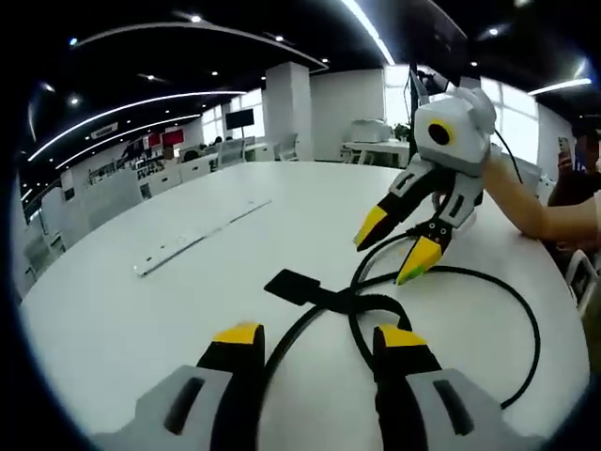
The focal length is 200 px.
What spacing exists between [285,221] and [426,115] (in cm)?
24.5

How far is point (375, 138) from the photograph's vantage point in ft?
6.530

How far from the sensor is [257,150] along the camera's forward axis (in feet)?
8.774

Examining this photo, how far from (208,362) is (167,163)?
3833 millimetres

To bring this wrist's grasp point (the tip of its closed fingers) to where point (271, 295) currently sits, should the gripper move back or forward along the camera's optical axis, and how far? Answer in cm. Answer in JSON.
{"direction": "forward", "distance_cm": 4.9}

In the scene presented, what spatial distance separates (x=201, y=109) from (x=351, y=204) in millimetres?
7185

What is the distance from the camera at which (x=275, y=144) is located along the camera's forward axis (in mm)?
3073

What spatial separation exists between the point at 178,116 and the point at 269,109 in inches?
148.93

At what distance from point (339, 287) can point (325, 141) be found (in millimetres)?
4984

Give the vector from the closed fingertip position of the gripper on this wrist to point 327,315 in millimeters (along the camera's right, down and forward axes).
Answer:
(13, 16, 26)

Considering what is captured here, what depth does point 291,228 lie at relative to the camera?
287 millimetres

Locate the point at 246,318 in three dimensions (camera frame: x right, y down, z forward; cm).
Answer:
(-5.7, 7.3, 14.8)

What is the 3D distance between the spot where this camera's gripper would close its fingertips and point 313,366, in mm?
41

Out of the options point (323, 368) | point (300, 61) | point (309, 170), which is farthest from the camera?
point (300, 61)

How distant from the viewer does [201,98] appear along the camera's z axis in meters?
4.102

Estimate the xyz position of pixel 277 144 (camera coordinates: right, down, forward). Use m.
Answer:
(-0.631, -1.488, 3.084)

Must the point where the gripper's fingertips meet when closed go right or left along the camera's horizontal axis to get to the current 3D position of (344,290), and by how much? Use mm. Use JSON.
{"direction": "right", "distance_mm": 29}

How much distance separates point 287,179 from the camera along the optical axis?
544 millimetres

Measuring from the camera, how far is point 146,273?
0.645ft

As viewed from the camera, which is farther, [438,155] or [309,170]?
[309,170]

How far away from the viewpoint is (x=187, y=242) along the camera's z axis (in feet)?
0.859

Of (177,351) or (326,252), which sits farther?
(326,252)

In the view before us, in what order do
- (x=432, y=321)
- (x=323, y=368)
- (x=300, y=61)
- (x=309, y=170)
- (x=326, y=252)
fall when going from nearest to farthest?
(x=323, y=368) → (x=432, y=321) → (x=326, y=252) → (x=309, y=170) → (x=300, y=61)

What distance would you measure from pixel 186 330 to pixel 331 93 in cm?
522.0

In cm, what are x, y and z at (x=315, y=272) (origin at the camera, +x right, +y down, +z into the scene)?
(0.0, 4.0, 20.0)

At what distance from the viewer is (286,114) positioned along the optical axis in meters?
3.524
